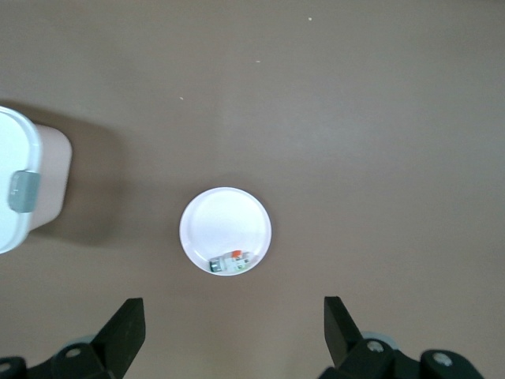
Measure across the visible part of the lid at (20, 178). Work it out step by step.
Physical span ~ 20.4 cm
Edges: (20, 114), (20, 242)
Span in the image = 242 - 114 = 128 px
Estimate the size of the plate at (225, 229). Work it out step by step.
Physical span ~ 18.5 cm
Edges: (180, 231), (271, 231)
Span in the image = 271 - 180 = 91 px
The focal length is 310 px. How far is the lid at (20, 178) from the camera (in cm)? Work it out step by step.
Depth = focal length * physical span / span in the image = 310 * 20.4 / 128 = 49.4 cm
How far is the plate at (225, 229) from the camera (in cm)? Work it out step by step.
Depth = focal length * physical span / span in the image = 310 * 18.5 / 91 = 63.0 cm
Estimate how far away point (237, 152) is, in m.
0.619
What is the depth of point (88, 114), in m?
0.610
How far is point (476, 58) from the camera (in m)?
0.595
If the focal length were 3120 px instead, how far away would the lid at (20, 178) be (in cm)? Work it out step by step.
Depth = focal length * physical span / span in the image = 3120 * 20.4 / 128 = 497.2 cm
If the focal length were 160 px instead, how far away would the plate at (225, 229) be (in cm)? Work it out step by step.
Depth = focal length * physical span / span in the image = 160 * 18.5 / 91 = 32.5 cm
